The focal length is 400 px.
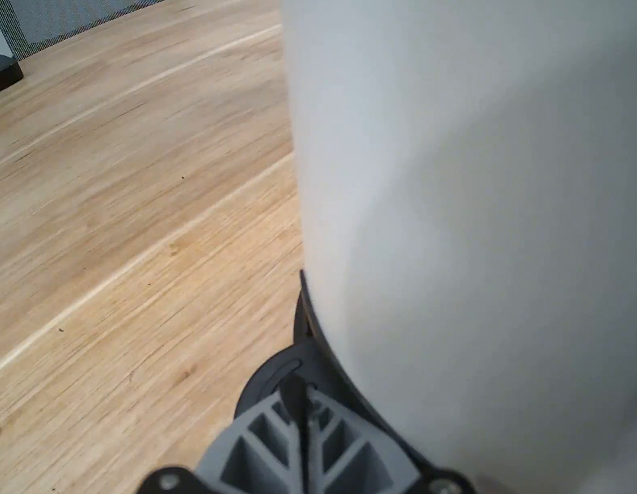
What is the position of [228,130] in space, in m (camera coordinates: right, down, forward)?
(-0.063, -0.083, 0.280)

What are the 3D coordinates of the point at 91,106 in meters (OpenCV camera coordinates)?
(-0.198, -0.127, 0.333)

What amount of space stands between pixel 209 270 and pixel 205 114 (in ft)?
0.539

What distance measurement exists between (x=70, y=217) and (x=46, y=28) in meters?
0.790

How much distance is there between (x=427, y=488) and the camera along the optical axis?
6.4cm

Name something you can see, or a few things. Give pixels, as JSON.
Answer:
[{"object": "pedal", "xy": [274, 380]}]

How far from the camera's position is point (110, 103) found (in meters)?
0.333

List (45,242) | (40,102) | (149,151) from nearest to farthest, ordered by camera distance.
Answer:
1. (45,242)
2. (149,151)
3. (40,102)

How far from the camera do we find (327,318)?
91 mm

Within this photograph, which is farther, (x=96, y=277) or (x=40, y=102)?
(x=40, y=102)

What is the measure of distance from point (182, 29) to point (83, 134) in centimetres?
25.3

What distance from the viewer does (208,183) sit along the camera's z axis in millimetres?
236

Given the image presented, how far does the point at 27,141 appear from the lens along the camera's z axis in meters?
0.301

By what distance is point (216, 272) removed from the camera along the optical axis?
0.184 meters

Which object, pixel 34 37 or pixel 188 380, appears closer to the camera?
pixel 188 380

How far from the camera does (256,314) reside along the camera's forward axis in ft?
0.544

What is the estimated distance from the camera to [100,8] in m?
0.808

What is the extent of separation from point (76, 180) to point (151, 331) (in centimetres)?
14.9
